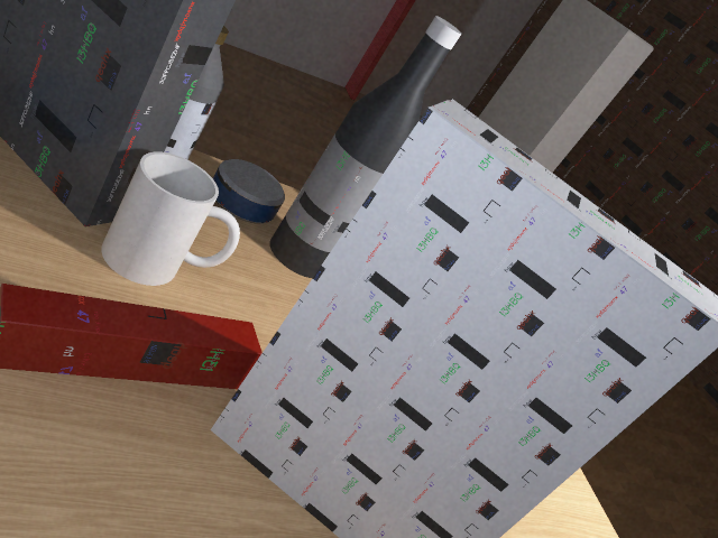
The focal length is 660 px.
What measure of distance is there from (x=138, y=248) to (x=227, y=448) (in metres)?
0.189

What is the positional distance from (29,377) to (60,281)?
10.5 cm

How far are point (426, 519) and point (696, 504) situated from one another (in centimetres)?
223.5

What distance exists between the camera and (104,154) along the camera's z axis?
0.573 metres

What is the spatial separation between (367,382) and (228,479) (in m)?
0.132

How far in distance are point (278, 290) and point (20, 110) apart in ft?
0.975

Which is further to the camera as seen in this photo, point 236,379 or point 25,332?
point 236,379

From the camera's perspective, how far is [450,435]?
0.431 metres

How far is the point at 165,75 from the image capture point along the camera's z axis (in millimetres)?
543

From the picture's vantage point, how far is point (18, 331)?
431 mm

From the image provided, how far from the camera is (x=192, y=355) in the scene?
505mm

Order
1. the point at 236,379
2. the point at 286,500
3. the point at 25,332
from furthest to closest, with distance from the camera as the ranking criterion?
the point at 236,379, the point at 286,500, the point at 25,332

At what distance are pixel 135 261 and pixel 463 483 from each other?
1.084 feet

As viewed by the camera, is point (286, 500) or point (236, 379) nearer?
point (286, 500)

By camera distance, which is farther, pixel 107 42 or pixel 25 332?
pixel 107 42

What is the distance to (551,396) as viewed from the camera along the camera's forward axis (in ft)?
1.304

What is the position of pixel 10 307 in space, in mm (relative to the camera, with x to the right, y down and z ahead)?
(-227, 25, 432)

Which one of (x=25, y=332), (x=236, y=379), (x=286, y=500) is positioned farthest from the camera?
(x=236, y=379)

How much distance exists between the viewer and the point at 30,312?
0.438m

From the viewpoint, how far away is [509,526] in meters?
0.437

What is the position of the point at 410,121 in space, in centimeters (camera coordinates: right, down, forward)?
(5.1, -14.7, 65.9)

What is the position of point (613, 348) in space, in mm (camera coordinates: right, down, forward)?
(144, 45, 375)

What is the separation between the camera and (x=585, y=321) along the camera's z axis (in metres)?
0.376
